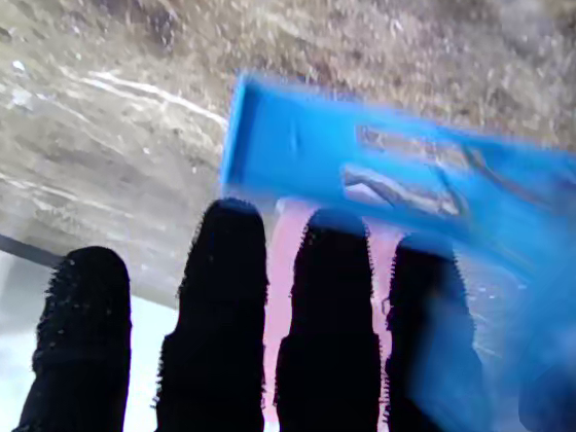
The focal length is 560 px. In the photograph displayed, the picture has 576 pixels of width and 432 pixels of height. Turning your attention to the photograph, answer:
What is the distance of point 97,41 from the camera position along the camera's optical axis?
0.21 m

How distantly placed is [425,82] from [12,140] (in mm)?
239

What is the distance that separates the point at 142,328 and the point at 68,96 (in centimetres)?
46.7

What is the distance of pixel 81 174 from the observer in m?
0.34

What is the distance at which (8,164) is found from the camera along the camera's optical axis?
0.35 m

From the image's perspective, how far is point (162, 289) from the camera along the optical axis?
1.968 feet

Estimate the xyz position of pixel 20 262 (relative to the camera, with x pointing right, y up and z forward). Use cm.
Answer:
(-29.0, -5.2, 62.5)

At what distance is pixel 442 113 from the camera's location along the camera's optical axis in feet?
0.61

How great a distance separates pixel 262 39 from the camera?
17.7 cm

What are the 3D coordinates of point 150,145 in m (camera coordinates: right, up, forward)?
(-0.065, 0.033, 0.272)

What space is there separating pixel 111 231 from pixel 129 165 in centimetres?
14.9

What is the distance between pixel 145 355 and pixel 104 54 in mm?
517

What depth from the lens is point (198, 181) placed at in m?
0.30

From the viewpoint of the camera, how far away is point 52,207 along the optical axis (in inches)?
16.26

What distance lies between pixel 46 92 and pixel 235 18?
119 mm

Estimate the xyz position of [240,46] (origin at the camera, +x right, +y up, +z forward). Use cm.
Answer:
(-1.5, 5.4, 18.4)

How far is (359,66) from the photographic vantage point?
6.83 inches

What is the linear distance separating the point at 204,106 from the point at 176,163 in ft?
0.21
